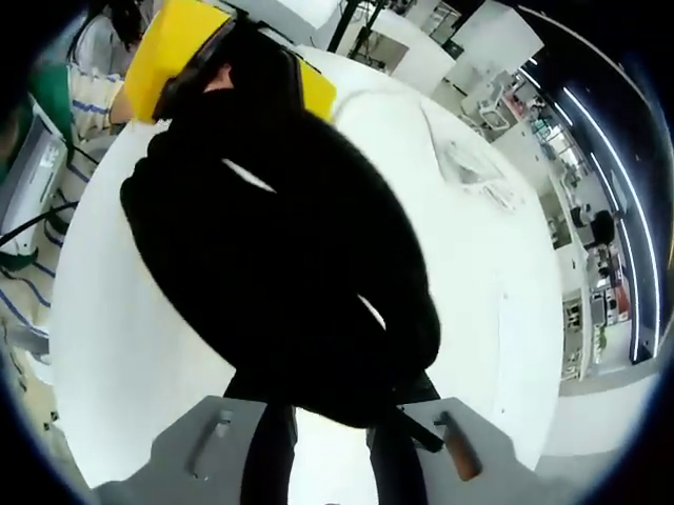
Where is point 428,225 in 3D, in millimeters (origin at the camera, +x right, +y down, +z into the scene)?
(119, -34, 265)

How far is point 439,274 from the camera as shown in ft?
0.81

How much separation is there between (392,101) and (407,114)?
0.127 ft

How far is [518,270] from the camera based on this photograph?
1.135 ft

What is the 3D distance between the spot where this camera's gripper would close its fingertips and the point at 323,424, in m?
0.10

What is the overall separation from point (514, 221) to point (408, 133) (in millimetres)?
341

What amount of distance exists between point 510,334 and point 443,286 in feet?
0.67

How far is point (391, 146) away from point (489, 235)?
0.754 ft

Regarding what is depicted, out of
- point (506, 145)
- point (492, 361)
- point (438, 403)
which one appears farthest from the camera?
point (506, 145)

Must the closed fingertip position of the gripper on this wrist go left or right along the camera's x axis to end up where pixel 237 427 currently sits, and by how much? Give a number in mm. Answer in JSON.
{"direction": "left", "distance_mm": 39}

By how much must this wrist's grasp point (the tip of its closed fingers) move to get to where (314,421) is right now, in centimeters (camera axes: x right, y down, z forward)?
(-2.8, 8.9, 2.2)

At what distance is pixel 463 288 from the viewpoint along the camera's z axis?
0.26 m

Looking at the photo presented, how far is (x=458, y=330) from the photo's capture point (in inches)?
9.19

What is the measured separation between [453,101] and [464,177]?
10.933ft

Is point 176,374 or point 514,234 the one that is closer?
point 176,374

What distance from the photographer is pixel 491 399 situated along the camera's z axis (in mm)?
225

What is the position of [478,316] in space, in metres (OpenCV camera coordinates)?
(0.202, 0.089, 0.256)

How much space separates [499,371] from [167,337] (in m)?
0.43

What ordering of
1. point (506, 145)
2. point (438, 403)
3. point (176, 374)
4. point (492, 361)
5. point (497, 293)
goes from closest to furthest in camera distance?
point (438, 403) → point (176, 374) → point (492, 361) → point (497, 293) → point (506, 145)

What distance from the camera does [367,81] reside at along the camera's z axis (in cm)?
34.9

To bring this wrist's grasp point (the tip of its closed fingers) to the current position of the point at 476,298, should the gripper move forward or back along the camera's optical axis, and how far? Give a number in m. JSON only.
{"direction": "forward", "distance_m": 0.136}

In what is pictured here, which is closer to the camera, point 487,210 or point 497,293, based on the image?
point 497,293

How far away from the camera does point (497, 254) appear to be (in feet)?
1.05

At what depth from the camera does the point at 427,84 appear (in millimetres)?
1391

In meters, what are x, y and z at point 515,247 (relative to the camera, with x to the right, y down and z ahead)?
(0.393, -0.010, 0.367)

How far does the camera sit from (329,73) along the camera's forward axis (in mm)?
314

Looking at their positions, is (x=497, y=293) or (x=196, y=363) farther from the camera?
(x=497, y=293)
